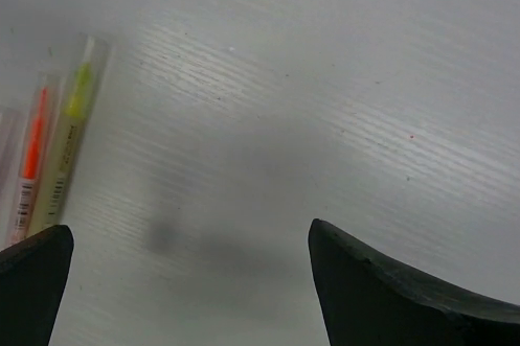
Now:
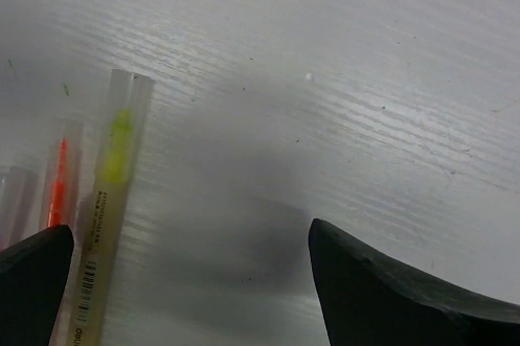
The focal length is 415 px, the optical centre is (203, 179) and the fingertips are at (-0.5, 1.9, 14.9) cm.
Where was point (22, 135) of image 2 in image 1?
[15, 83]
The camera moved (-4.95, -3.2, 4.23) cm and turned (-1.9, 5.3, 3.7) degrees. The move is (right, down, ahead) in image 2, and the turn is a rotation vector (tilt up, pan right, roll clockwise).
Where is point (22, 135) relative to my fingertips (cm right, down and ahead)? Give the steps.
Match in image 1: (15, 83)
Lens distortion: small
Without the rotation = (15, 83) rotated by (1.9, -5.3, -3.7) degrees = (-42, 78)
Shift in x = -42 - 22 = -64 px
Pixels from centre = -42 - 203 = -245 px
Depth = (focal length × move right - pixels from centre × move ahead) / shift = (415 × (-4.95) - (-245) × 4.23) / (-64) = (-2054.25 - (-1036.35)) / (-64) = -1017.9 / (-64) = 15.9 cm
Right of the camera = (x - centre x) × depth / focal length = (22 - 203) × 15.9 / 415 = -6.9 cm
Down from the camera = (y - centre y) × depth / focal length = (135 - 179) × 15.9 / 415 = -1.7 cm
From the fingertips = (right, down, depth) - fingertips = (-6.9, -1.7, 15.9) - (-0.5, 1.9, 14.9) = (-6.4, -3.6, 1.0) cm
Would closing now pinch that exact spot? no
